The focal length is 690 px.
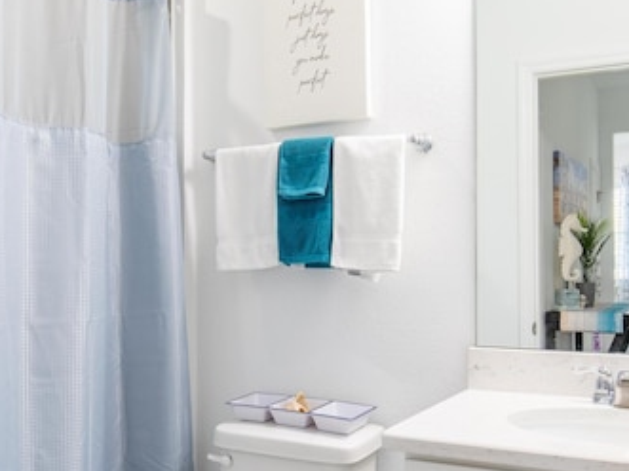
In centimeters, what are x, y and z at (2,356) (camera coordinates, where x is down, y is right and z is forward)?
(26, -66, 144)

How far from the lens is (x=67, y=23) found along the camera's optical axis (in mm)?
1686

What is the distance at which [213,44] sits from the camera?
209 cm

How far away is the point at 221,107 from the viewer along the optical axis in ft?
6.80

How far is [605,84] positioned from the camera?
1.64 m

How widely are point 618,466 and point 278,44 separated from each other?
1380mm

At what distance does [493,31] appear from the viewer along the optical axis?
1739mm

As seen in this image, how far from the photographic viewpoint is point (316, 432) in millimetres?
1679

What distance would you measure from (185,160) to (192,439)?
2.72 ft

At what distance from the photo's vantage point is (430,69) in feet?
5.92

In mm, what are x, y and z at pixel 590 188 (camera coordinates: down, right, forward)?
(-109, 655, 1640)

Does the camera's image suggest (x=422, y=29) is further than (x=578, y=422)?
Yes

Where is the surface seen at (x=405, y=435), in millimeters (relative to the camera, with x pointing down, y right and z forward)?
(359, 163, 1215)

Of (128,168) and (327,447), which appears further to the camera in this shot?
(128,168)

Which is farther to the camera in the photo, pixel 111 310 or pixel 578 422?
pixel 111 310

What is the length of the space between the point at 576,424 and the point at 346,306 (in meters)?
0.66

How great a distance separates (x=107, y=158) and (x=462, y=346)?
1.04m

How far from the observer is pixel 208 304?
6.77ft

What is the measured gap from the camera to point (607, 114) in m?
1.63

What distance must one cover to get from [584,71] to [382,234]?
616 millimetres

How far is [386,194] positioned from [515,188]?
0.32 m
